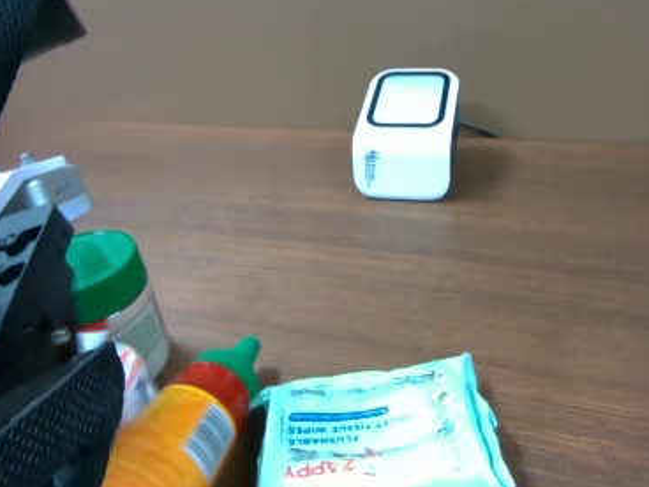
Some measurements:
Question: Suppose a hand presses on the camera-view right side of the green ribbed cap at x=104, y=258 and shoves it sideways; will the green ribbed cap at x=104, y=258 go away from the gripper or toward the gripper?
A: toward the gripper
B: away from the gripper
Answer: B

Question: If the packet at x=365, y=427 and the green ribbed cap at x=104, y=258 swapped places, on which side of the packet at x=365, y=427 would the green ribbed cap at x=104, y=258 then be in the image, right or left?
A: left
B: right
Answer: B

